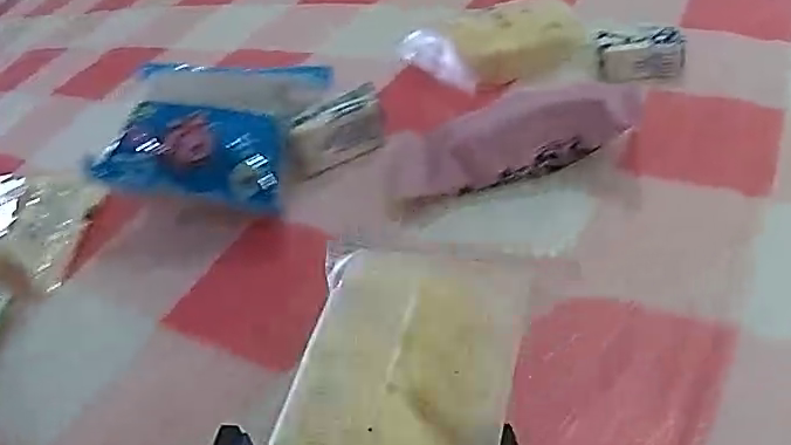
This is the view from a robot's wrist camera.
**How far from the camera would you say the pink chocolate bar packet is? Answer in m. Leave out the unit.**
0.227

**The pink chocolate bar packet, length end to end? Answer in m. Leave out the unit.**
0.092

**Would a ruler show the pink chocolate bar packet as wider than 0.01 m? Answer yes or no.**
yes

